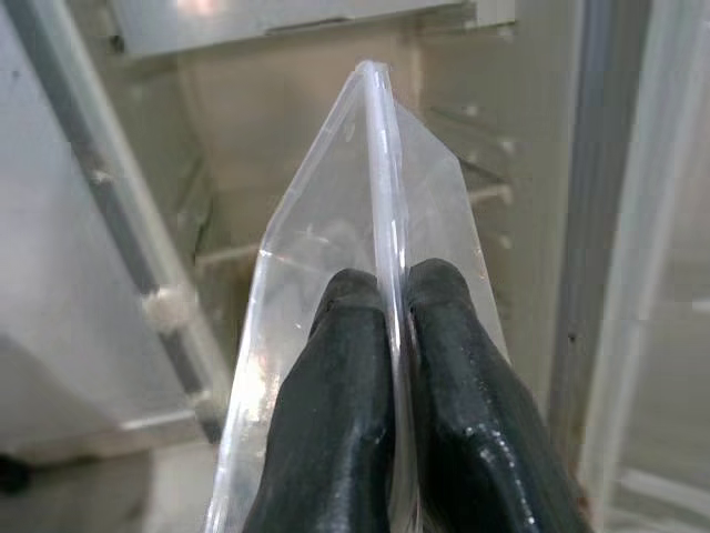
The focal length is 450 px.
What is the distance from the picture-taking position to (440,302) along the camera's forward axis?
0.073 meters

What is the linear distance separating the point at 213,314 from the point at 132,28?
0.873 ft

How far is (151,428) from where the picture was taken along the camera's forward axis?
1049 millimetres

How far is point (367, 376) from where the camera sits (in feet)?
0.200

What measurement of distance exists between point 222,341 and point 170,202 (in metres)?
0.151

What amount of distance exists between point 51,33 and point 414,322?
36.0cm

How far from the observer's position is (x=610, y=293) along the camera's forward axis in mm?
437

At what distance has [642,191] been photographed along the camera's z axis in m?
0.377

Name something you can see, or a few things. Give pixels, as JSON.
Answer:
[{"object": "container", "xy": [373, 211]}]

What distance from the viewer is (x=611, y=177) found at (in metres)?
0.402

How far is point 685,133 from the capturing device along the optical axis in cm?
33.3

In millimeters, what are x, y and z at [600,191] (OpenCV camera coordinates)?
(229, -66, 419)

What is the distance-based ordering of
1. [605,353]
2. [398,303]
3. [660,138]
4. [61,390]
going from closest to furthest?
[398,303] → [660,138] → [605,353] → [61,390]

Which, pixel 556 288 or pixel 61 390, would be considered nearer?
pixel 556 288

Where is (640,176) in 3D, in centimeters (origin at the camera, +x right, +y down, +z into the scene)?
(23.8, -7.2, 37.5)

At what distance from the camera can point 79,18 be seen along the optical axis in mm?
313

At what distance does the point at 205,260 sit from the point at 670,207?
0.425 m

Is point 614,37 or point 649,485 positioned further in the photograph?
point 649,485
